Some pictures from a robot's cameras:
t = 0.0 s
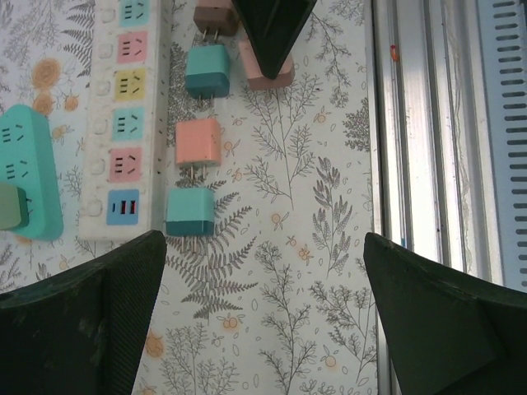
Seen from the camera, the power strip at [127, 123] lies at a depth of 321 millimetres.
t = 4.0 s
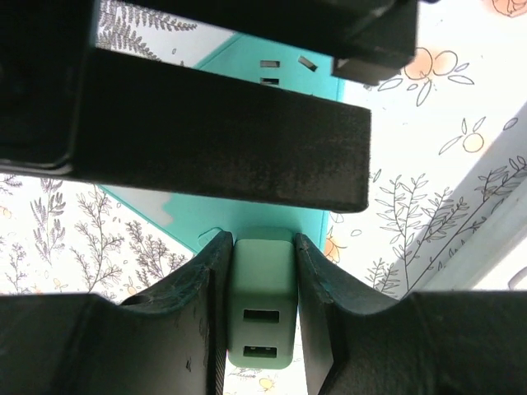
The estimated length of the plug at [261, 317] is 56 millimetres.
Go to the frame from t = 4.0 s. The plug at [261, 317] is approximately 24 millimetres in width.
